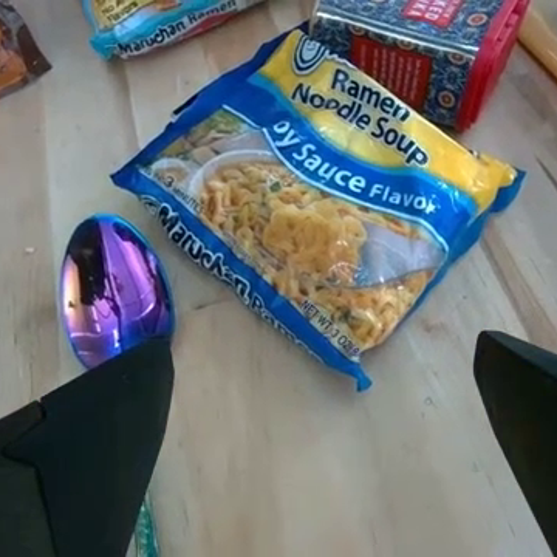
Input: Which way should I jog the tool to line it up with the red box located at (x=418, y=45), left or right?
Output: right
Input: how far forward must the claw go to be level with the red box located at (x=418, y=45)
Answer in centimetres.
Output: 13.2cm
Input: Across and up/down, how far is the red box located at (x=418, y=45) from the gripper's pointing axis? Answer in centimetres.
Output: 4.2cm right, then 7.2cm up
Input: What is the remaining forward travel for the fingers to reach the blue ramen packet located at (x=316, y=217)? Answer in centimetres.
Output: 8.5cm
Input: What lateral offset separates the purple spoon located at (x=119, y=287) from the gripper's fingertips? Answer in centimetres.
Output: 7.4cm left
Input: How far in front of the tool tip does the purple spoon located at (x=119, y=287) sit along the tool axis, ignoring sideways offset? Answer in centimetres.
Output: 7.7cm
